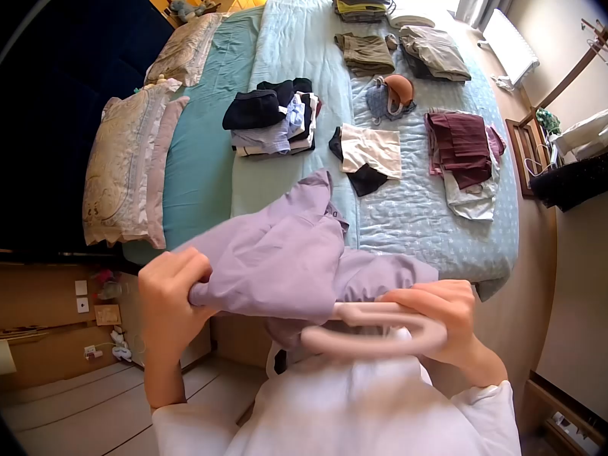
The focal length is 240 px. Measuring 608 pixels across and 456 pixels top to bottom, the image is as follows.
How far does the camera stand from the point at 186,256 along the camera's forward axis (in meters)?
0.195

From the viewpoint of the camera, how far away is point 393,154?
741mm

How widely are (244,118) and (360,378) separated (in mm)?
778

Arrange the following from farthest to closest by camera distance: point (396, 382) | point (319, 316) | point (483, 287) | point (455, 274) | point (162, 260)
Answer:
point (483, 287) > point (455, 274) > point (396, 382) > point (162, 260) > point (319, 316)

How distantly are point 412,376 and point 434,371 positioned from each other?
0.175 metres

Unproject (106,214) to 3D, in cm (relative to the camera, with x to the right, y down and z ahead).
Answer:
(-76.1, -5.9, 66.4)

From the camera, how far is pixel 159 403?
22.5cm

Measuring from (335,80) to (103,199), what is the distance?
1.027 metres

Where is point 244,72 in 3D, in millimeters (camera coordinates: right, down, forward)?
(-296, -761, 937)

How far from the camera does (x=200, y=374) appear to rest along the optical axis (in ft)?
3.716

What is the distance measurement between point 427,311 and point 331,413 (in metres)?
0.163

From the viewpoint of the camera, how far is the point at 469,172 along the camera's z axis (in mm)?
656

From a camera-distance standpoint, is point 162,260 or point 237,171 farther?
point 237,171

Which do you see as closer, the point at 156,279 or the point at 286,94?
the point at 156,279

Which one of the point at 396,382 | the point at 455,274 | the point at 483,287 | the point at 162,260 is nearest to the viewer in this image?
the point at 162,260

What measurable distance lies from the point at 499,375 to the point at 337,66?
109.9 centimetres

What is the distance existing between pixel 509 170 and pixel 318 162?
0.791 metres

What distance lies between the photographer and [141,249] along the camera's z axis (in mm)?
923

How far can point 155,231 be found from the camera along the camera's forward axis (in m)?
0.858

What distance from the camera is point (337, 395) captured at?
242mm

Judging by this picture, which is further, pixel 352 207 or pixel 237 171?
pixel 237 171

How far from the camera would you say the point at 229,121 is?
2.398 ft

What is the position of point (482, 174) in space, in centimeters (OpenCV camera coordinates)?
(62.7, -19.4, 63.9)
